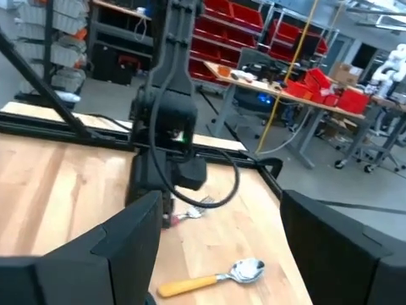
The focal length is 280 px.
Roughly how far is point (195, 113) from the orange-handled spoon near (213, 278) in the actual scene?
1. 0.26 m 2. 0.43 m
1

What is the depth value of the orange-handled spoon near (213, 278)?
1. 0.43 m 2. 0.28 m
1

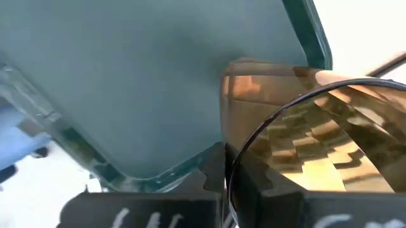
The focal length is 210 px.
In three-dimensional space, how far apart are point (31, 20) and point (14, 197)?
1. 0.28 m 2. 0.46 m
1

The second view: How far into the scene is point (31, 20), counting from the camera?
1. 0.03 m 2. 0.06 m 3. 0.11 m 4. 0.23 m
4

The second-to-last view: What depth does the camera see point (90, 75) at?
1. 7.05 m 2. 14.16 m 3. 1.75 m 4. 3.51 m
4

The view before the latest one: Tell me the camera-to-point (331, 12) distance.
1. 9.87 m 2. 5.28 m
2

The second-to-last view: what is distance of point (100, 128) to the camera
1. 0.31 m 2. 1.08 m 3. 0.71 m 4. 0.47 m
3

